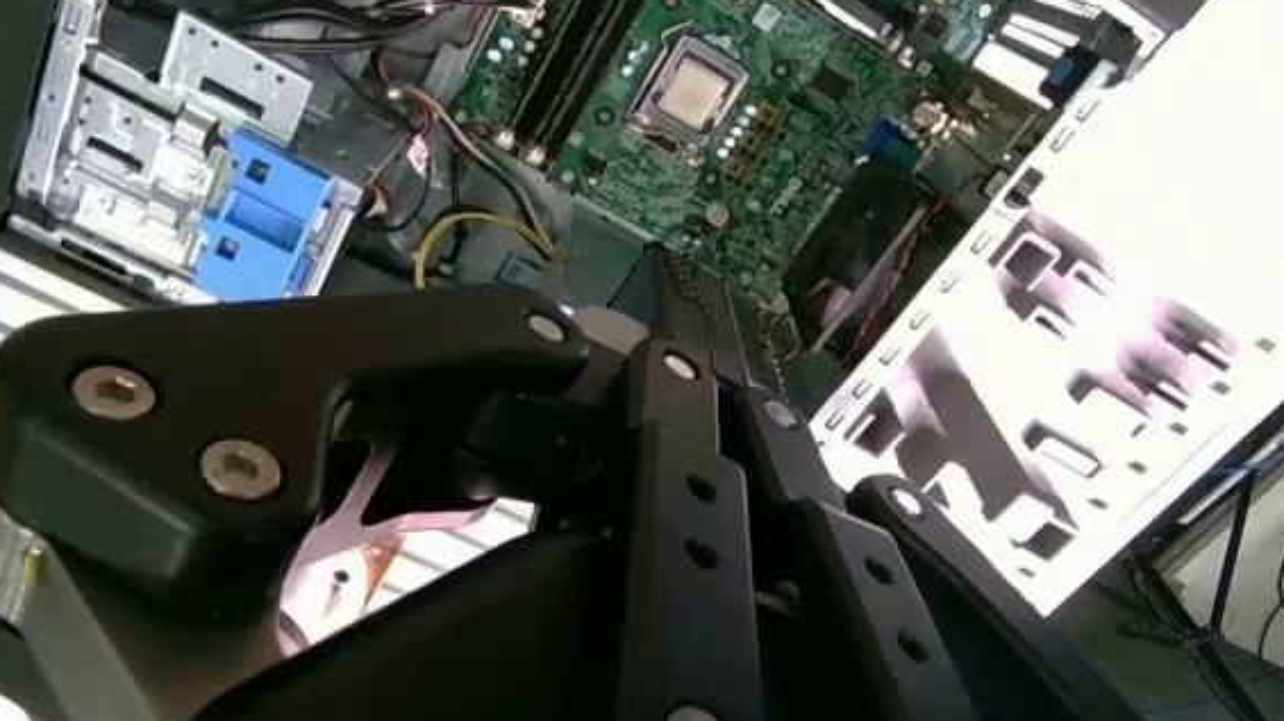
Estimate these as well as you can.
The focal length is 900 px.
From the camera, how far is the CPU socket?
I'd estimate 52.1 centimeters.
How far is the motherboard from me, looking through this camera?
Around 51.1 centimeters.
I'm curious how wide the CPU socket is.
I'd say 4.9 centimeters.
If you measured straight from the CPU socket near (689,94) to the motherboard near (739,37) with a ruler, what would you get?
About 4.2 centimeters apart.
